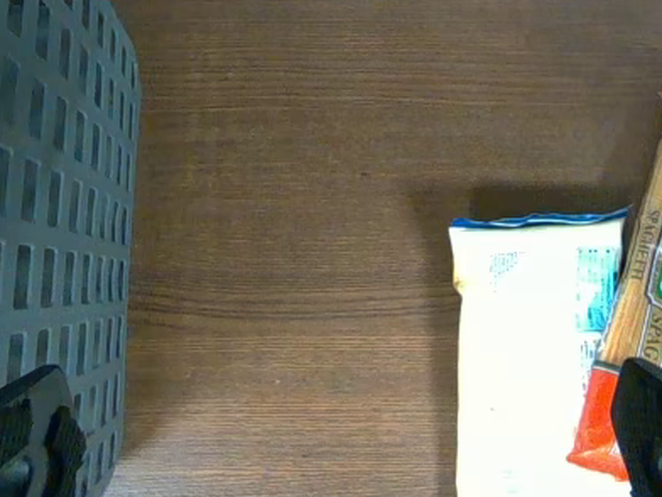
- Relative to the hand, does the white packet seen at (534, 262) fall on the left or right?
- For the white packet seen at (534, 262), it's right.
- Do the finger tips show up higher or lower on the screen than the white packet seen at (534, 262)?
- The finger tips are lower in the shot.
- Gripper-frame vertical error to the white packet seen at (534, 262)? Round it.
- Move the gripper 14 cm down.
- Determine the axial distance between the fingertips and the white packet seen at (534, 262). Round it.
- Still 25 cm.
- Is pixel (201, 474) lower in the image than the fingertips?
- Yes.
